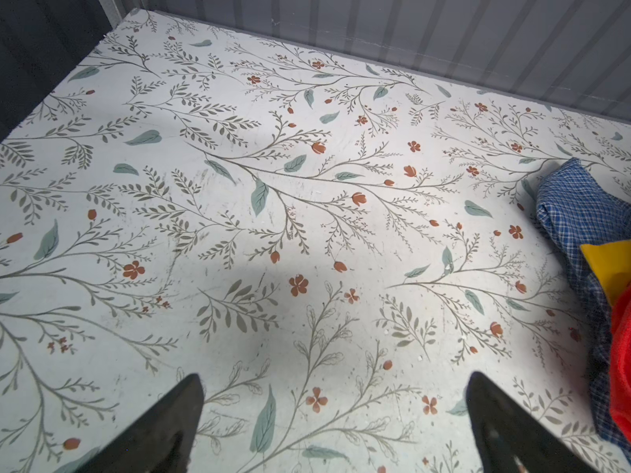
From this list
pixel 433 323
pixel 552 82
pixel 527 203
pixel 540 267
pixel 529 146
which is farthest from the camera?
pixel 552 82

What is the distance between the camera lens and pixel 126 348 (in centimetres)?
19.3

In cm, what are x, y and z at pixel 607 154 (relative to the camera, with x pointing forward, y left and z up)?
(34.5, -41.2, 10.8)

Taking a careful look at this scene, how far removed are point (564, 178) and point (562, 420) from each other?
0.222 metres

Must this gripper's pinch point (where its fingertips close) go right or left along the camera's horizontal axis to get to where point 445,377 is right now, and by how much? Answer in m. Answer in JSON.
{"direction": "right", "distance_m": 0.095}

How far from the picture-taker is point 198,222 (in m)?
0.241

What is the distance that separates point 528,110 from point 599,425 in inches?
14.80

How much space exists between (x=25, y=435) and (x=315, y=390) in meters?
0.171

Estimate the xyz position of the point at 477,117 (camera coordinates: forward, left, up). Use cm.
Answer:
(35.1, -22.4, 15.3)

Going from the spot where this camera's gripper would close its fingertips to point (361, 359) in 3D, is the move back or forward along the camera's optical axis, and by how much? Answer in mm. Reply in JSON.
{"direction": "forward", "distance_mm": 107}

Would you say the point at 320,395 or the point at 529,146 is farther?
the point at 529,146

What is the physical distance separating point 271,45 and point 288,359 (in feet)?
1.247

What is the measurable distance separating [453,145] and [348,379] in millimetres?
283

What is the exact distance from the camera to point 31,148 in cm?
26.0

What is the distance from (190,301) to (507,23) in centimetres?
50.8

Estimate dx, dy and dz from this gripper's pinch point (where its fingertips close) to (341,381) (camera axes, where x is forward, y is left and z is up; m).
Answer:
(0.099, -0.014, -0.048)

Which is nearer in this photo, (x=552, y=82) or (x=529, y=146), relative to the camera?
(x=529, y=146)

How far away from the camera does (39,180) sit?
246 mm

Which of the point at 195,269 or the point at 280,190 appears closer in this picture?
the point at 195,269

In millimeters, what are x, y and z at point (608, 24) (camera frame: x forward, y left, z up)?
(331, -397, 269)

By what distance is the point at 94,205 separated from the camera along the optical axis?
23.9 centimetres

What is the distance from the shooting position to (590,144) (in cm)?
35.1

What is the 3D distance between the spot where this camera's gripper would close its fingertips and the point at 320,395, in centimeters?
10.9

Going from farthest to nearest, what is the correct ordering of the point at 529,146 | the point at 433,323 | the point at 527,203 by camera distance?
the point at 529,146
the point at 527,203
the point at 433,323

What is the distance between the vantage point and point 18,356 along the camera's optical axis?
18.6 centimetres

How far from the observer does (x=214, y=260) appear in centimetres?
22.7

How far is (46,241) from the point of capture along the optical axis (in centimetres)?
22.2
